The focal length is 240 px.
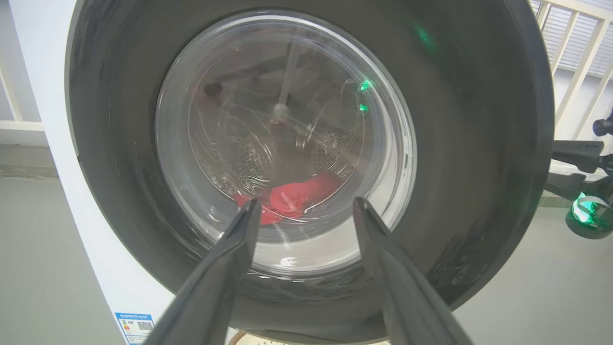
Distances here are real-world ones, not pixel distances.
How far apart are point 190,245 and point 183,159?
12.0 centimetres

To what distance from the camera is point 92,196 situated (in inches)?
12.20

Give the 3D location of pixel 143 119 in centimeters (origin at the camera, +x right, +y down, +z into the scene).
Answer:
(-19.9, -6.0, 27.8)

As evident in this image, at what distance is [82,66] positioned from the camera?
224 millimetres

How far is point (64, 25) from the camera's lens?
23.0 centimetres

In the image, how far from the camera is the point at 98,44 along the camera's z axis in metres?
0.219

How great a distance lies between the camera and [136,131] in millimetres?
276

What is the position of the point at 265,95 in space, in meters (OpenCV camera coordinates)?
(-0.060, -0.104, 0.333)

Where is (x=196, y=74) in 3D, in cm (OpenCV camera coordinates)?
(-13.7, -11.7, 28.5)

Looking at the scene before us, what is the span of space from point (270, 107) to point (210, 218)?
0.188m

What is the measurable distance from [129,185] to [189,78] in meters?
0.153

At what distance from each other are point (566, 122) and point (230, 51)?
1.830 metres

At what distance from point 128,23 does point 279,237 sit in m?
0.323

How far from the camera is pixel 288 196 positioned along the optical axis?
1.327 ft

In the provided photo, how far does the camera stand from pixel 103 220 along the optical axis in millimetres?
326

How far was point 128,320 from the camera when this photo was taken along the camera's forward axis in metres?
0.415

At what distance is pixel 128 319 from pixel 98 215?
0.235m

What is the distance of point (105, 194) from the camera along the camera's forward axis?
10.99 inches
